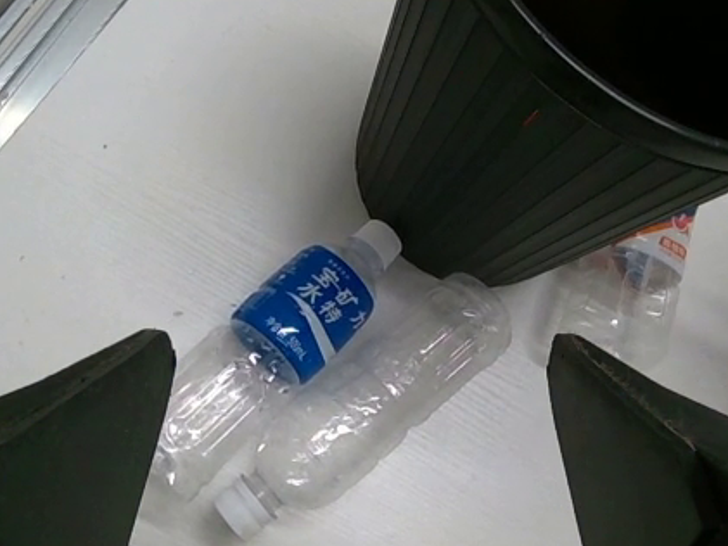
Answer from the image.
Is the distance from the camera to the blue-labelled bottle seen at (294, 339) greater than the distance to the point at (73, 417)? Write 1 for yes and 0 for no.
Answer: 1
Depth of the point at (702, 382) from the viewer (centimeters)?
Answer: Approximately 51.2 centimeters.
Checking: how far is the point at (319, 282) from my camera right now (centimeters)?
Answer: Approximately 40.3 centimeters.
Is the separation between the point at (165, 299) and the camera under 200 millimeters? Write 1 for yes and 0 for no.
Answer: 0
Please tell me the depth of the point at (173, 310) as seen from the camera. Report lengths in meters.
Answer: Approximately 0.441 meters.
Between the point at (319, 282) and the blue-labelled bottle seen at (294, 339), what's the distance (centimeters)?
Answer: Approximately 3.7 centimeters.
